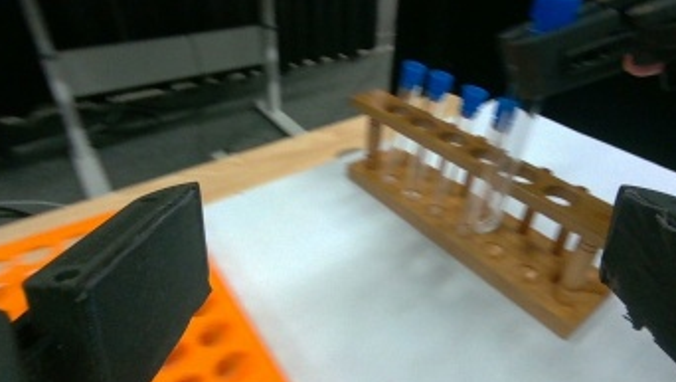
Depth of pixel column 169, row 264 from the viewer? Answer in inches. 3.2 inches
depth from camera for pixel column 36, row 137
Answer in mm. 1758 millimetres
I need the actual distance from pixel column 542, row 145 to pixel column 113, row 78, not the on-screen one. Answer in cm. 150.1 centimetres
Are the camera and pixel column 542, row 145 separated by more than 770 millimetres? no
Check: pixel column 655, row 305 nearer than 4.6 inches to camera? yes
